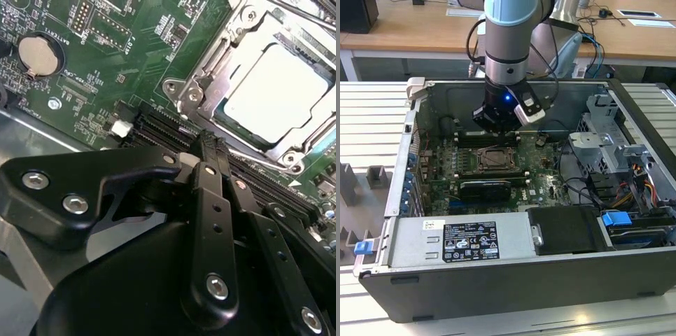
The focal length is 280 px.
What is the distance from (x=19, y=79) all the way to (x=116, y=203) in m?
0.112

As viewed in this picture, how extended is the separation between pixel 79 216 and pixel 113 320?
2.6 cm

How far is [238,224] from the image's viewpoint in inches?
4.03

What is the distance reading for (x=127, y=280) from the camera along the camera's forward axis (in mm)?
63

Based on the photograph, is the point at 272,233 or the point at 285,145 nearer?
the point at 272,233

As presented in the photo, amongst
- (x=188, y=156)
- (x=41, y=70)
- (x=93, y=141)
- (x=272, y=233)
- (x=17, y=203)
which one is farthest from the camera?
(x=93, y=141)

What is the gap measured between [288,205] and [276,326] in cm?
13.7

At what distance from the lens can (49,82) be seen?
0.160 metres

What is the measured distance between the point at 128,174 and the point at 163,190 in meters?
0.021

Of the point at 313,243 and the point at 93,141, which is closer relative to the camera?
the point at 313,243

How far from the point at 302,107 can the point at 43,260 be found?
13.7cm

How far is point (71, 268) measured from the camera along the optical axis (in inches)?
2.65

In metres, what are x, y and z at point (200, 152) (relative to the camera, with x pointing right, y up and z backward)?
(0.016, 0.008, -0.139)

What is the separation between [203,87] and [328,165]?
95mm

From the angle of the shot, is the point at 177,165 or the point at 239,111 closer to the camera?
the point at 177,165

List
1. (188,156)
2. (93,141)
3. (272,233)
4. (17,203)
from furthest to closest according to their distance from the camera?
(93,141) > (188,156) > (272,233) > (17,203)

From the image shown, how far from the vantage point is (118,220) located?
0.334ft

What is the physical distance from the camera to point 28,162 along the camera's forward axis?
0.255 feet

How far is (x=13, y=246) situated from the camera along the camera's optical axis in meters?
0.072

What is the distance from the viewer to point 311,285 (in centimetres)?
9.2

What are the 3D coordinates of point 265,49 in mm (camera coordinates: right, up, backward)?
(47, 57, -129)

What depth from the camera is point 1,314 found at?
25.2 centimetres

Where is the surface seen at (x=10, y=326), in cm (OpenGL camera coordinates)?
(-13.4, -13.5, -24.6)
